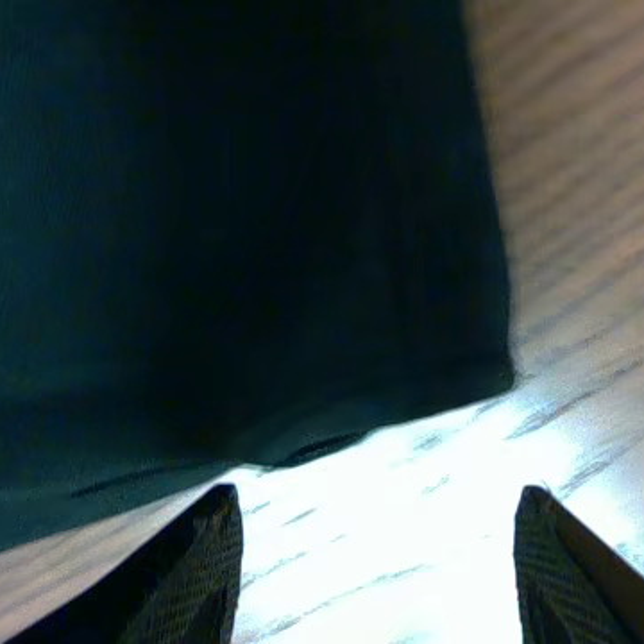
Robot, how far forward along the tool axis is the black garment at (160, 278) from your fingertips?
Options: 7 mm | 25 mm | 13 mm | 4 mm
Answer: 25 mm
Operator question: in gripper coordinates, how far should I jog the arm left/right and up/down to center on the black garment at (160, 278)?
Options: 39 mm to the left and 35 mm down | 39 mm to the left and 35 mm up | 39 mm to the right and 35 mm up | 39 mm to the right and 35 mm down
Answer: 39 mm to the left and 35 mm up
